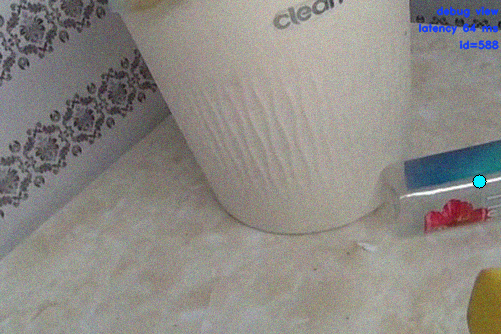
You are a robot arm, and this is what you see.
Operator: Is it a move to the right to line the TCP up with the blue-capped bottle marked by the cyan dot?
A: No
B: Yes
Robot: B
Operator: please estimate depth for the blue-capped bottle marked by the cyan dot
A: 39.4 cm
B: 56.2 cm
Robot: A
